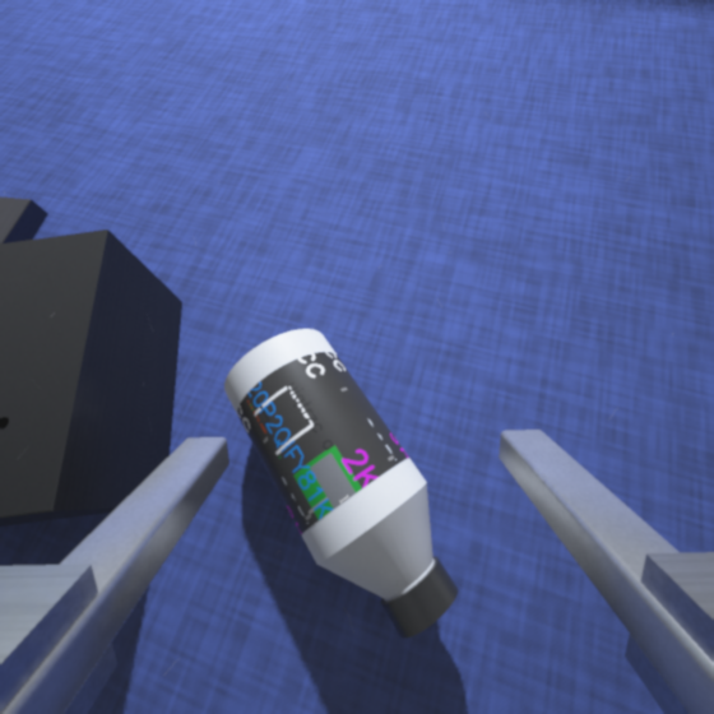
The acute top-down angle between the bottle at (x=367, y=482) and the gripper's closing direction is 57 deg.
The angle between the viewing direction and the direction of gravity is 22 deg.
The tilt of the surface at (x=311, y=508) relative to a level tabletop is 35 deg.
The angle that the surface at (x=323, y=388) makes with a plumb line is 63 deg.
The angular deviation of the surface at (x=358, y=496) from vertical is 86 deg.
